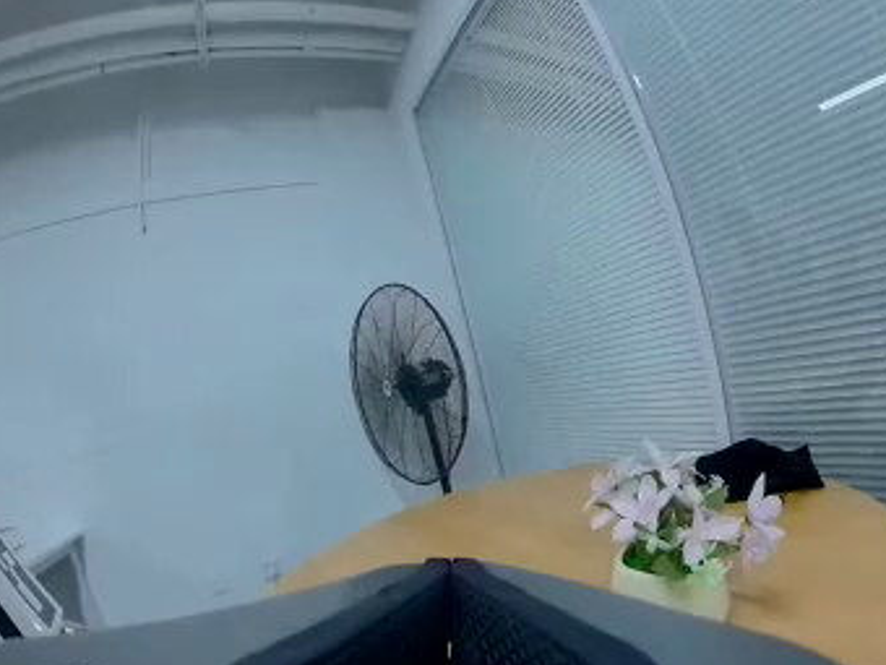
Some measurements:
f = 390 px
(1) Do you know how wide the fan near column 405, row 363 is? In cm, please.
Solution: Somewhere near 44.2 cm.
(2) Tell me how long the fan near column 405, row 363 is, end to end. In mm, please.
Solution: 826 mm or so.
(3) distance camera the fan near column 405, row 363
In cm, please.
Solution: Approximately 155.4 cm.
